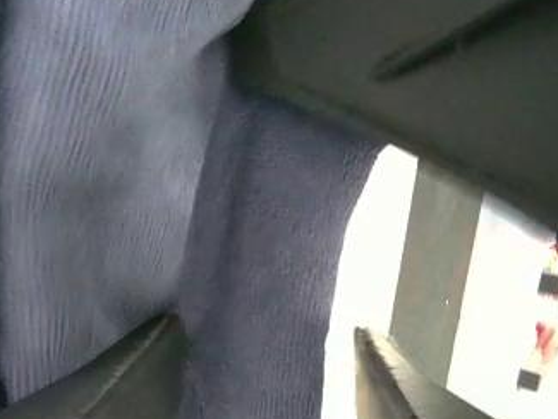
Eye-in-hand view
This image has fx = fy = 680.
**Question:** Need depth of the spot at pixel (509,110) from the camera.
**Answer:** 10.2 cm

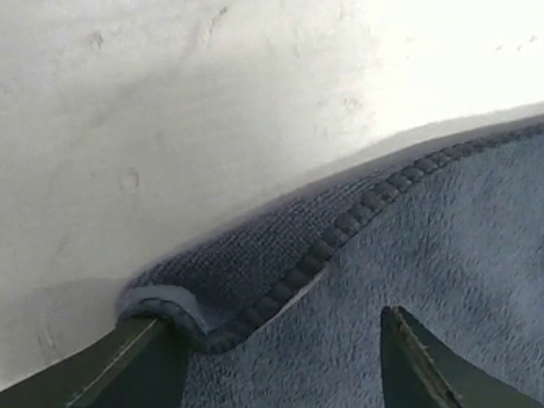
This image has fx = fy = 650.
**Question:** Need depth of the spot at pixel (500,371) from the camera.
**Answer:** 20.8 cm

